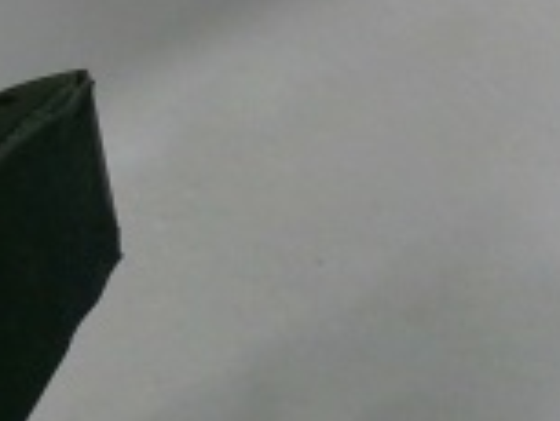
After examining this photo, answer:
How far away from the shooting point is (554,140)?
5.24 inches

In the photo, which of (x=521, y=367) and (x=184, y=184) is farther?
(x=184, y=184)

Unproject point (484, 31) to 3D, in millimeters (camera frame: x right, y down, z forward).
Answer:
(39, -34, 146)

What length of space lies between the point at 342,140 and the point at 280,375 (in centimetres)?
4.3

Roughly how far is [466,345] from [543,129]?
4.1 centimetres

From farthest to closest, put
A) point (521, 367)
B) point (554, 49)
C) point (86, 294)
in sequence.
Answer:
point (554, 49) > point (521, 367) > point (86, 294)

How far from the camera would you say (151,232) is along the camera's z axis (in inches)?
5.74

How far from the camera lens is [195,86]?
0.16 metres

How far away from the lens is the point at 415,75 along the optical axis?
0.479 ft

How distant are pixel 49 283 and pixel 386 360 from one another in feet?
0.19

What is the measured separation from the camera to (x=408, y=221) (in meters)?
0.13

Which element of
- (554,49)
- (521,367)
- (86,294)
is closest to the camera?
(86,294)

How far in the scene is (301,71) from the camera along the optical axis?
15.3cm

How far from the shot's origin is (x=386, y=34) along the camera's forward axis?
151 mm

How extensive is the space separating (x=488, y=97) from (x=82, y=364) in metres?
0.08

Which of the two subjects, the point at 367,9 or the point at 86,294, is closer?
the point at 86,294

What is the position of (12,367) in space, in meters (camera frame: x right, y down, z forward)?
(-0.025, 0.015, 0.081)

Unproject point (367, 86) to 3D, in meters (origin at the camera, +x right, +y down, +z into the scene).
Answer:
(0.017, -0.023, 0.148)

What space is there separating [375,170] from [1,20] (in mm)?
91

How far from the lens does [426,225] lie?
13.3 cm

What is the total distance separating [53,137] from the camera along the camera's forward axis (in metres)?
0.09

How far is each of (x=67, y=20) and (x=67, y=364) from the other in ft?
0.25
